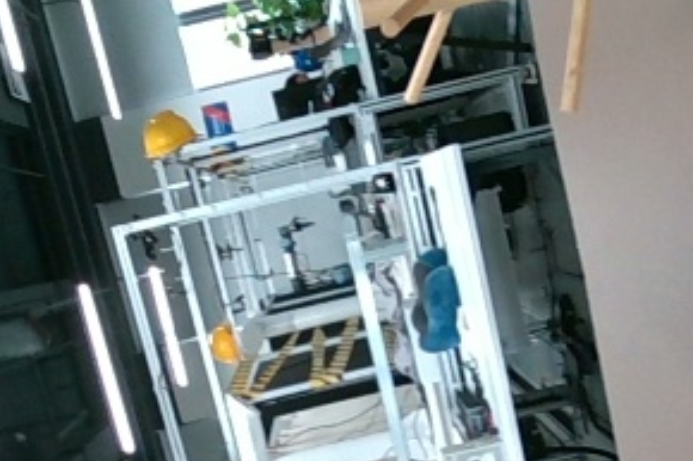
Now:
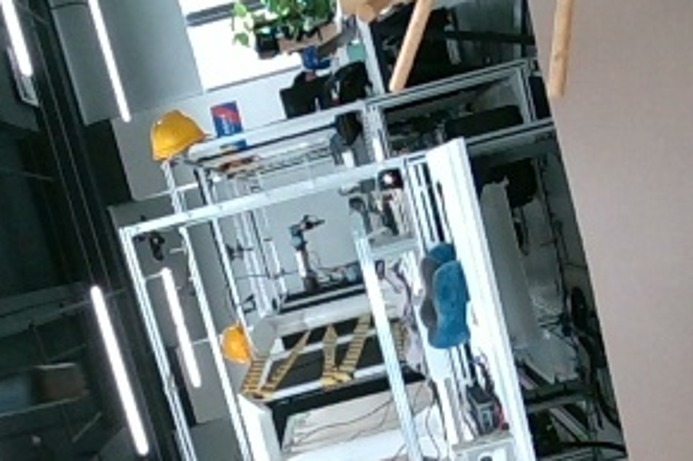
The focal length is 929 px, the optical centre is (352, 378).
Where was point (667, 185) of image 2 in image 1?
[667, 197]
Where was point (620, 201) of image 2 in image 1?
[618, 212]
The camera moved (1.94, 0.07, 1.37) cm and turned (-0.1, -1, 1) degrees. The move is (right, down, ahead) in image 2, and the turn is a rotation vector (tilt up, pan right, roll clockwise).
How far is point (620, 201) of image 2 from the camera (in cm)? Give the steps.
Match in image 1: (618, 212)
Lens distortion: small
Without the rotation = (618, 212) rotated by (0.1, 1, -1) degrees = (633, 205)
Shift in x = 633 - 620 = 13 px
Pixels from centre = 633 - 352 = 281 px
Depth = (focal length * move right - pixels from centre * move ahead) / shift = (929 * 1.94 - 281 * 1.37) / 13 = (1802.26 - 384.97) / 13 = 1417.29 / 13 = 109.0 cm
